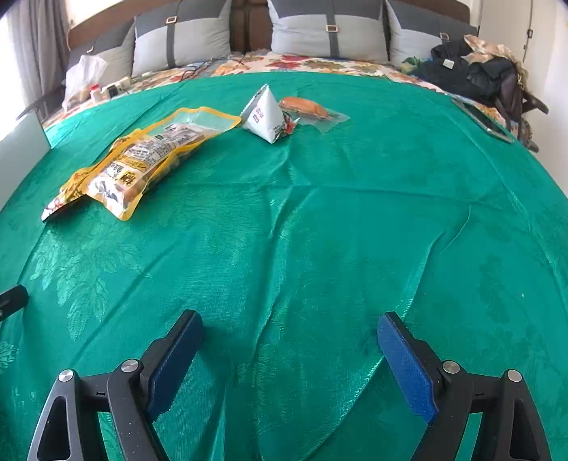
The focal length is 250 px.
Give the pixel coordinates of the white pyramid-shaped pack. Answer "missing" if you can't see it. column 265, row 115
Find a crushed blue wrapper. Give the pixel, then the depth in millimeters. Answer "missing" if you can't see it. missing
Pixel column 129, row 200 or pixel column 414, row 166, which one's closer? pixel column 129, row 200
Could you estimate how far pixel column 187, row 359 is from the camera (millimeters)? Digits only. 88
